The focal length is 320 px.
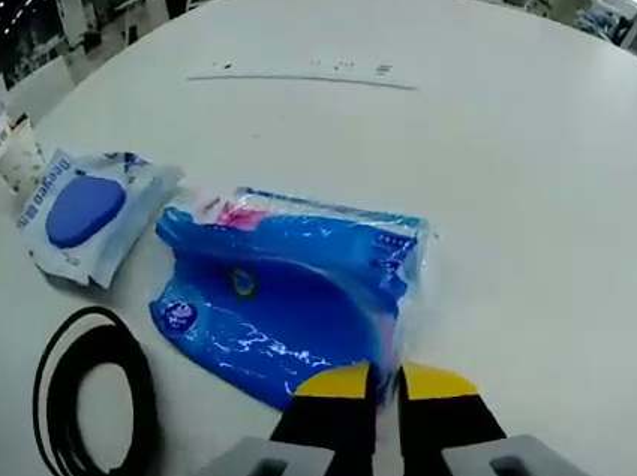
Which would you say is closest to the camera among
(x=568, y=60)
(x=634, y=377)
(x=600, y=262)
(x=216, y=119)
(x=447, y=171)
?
(x=634, y=377)

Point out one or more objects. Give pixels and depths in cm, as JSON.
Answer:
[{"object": "blue wipes pack", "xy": [294, 303], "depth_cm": 13.1}, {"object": "white table", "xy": [591, 220], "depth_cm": 15.5}]

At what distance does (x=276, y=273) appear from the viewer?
12.7cm

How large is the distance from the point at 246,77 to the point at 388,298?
31.6 centimetres

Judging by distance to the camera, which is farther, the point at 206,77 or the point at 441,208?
the point at 206,77

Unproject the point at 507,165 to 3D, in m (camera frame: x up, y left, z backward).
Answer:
(0.053, -0.134, -0.194)

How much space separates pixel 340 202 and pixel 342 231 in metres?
0.07

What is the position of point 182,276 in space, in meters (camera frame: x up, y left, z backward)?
(-0.020, 0.072, -0.153)

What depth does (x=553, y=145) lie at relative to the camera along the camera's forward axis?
0.20 meters

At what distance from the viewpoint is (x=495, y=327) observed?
13.1 cm

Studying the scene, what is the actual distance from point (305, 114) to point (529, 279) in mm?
213

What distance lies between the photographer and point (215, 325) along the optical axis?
5.46 inches

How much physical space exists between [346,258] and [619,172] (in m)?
0.26

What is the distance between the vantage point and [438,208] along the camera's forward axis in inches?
7.04

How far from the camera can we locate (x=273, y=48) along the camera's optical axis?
1.219ft

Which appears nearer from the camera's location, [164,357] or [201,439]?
[201,439]

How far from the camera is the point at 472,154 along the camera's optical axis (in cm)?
20.4

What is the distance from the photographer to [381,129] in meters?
0.23
